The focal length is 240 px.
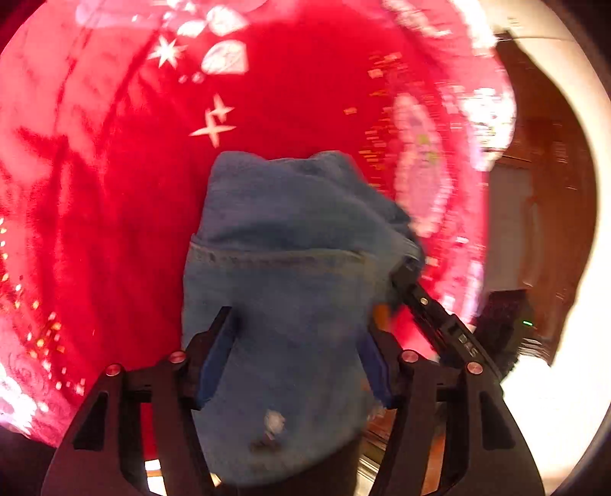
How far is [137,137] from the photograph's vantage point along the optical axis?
12.1cm

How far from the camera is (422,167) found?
358mm

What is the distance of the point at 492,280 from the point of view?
0.735 m

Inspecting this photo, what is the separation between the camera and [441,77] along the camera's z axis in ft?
1.390

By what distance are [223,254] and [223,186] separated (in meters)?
0.044

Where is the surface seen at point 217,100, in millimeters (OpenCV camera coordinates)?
(-61, -118, 150)

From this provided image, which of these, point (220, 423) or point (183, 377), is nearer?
point (183, 377)

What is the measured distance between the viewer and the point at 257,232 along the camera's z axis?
133 millimetres

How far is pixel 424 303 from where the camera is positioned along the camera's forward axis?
16.2cm

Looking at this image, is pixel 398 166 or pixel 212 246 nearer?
pixel 212 246

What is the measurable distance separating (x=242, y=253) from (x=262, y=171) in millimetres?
52

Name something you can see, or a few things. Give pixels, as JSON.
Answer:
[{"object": "red bedspread", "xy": [96, 190]}]

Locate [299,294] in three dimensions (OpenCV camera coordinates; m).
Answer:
(0.003, 0.024, 0.131)

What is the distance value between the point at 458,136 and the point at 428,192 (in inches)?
14.33

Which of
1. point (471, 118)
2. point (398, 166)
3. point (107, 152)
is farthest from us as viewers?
point (471, 118)

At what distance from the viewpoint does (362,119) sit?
0.823 feet

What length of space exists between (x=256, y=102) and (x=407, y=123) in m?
0.281

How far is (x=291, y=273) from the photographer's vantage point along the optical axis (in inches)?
5.16
